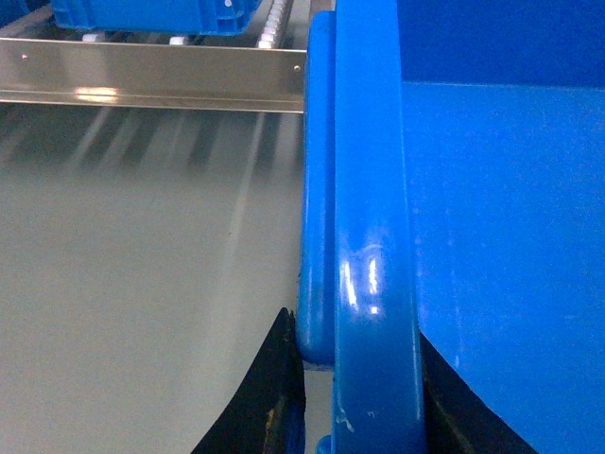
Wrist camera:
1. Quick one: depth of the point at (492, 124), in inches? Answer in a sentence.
The distance from the camera to the point at (492, 124) is 10.4 inches.
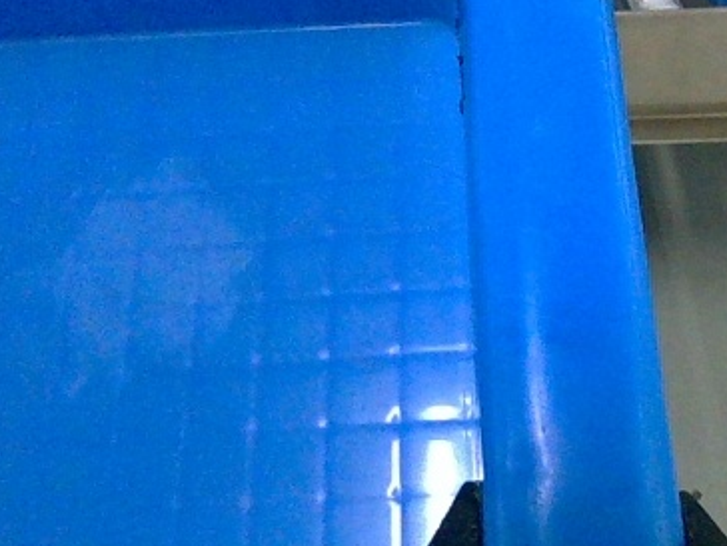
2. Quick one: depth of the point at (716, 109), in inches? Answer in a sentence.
The distance from the camera to the point at (716, 109) is 22.4 inches.
